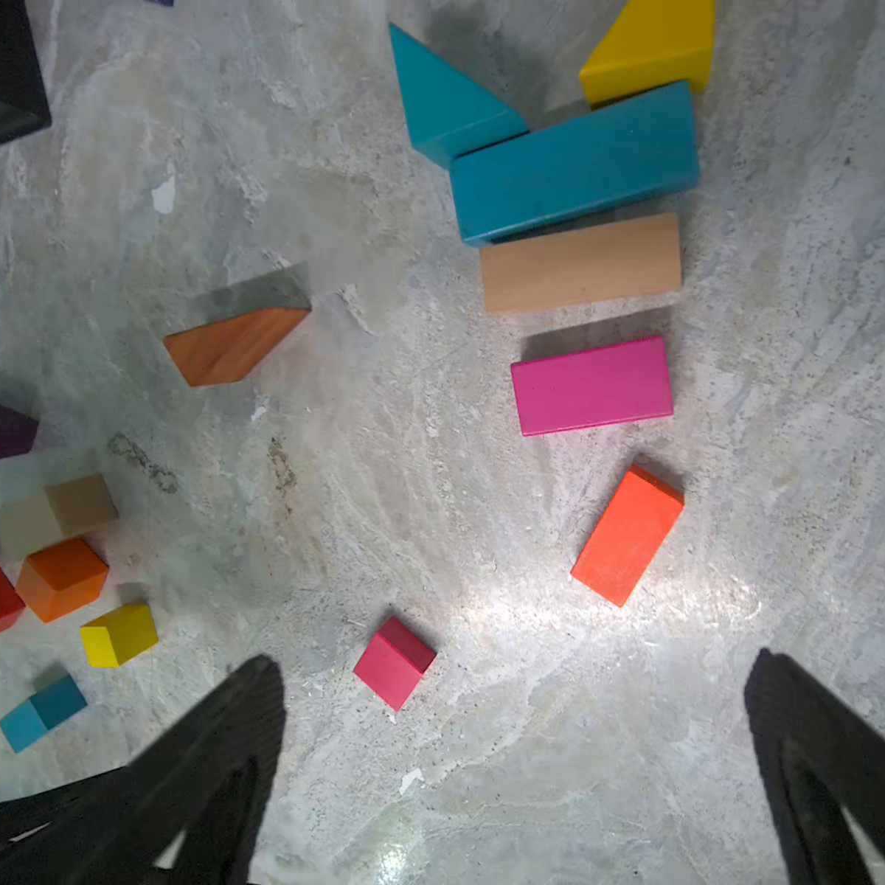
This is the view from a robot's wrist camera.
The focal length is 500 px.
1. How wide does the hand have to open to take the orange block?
25 mm
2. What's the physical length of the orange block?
51 mm
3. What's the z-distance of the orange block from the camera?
201 mm
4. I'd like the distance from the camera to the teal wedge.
179 mm
